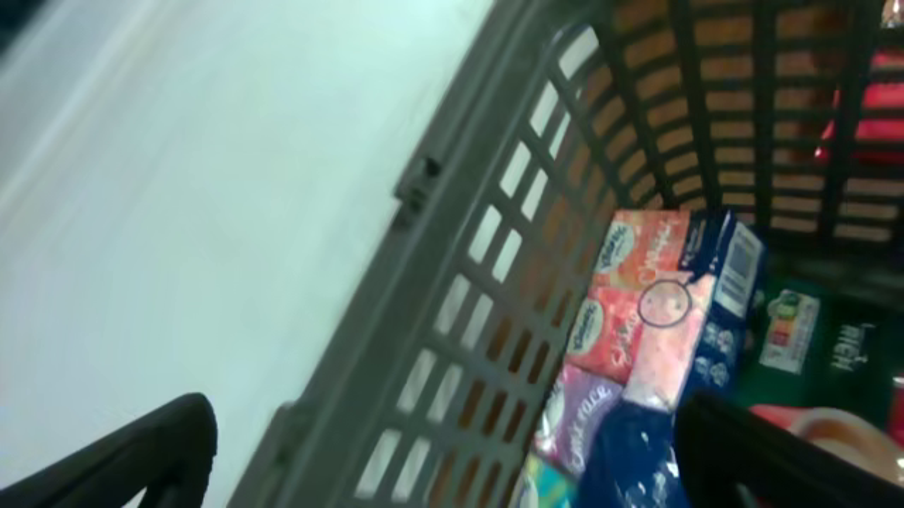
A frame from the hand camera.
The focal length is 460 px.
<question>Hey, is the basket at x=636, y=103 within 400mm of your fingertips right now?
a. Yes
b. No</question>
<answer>a</answer>
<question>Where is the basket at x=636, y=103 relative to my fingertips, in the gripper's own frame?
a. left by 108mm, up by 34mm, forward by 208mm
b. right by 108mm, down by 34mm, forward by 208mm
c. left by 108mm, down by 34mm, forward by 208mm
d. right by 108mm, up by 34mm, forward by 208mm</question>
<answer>d</answer>
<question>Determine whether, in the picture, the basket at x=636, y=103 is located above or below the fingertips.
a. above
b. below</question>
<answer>a</answer>
